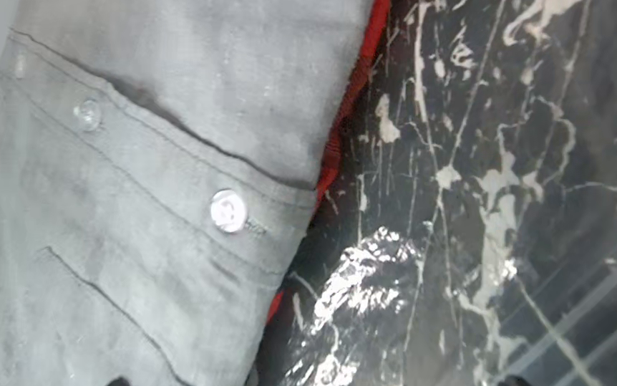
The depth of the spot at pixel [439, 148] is 136 millimetres.
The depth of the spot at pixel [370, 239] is 150 millimetres.
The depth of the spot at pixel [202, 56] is 151 millimetres.
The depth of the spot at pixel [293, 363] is 169 millimetres.
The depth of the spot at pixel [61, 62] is 209 millimetres.
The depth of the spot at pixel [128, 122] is 175 millimetres.
